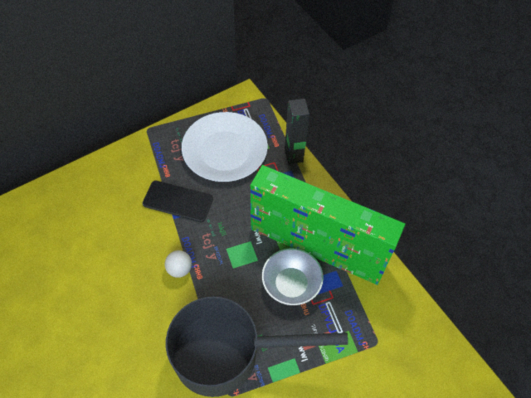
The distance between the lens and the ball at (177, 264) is 119 centimetres.
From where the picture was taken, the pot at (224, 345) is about 116 centimetres away.
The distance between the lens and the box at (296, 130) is 128 centimetres.
